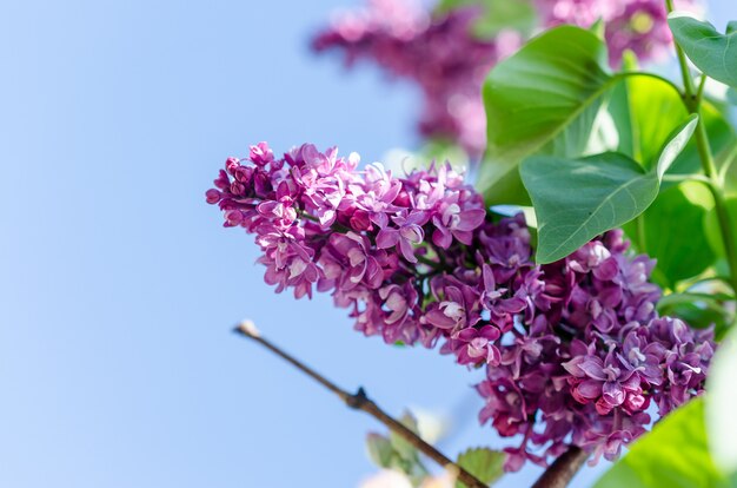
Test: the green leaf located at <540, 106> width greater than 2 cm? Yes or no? yes
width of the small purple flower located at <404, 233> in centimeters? 1.6
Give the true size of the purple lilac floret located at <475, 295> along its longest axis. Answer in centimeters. 14.8
